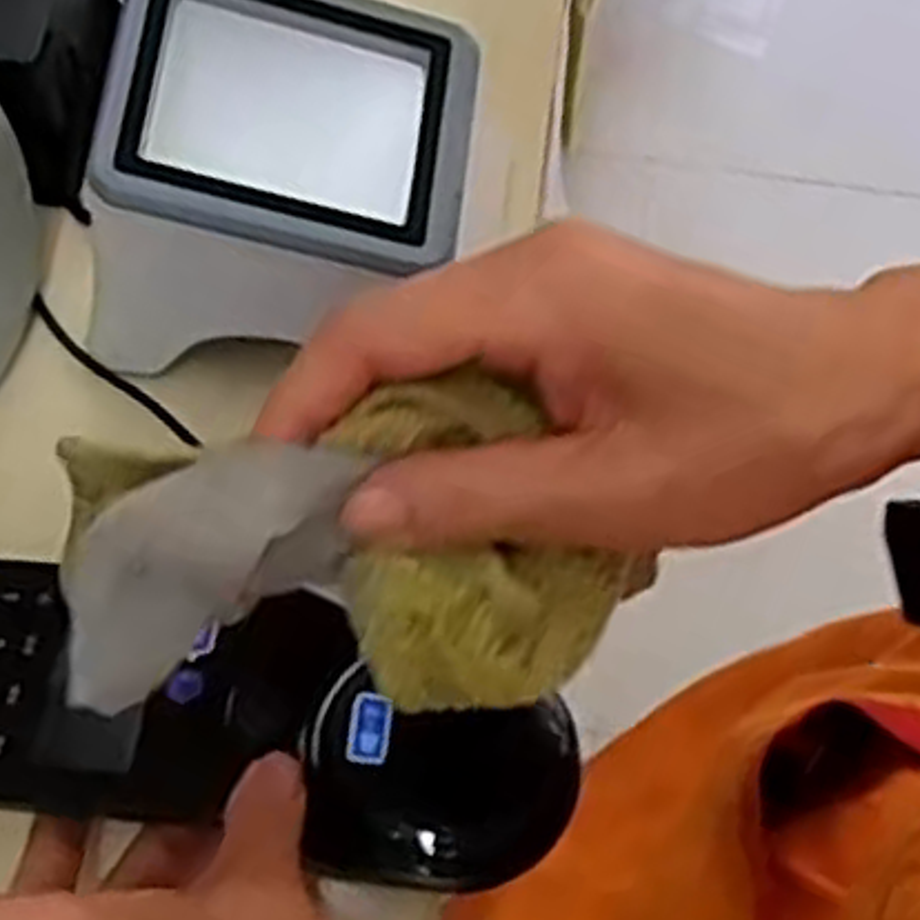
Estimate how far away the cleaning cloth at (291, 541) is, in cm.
30.8
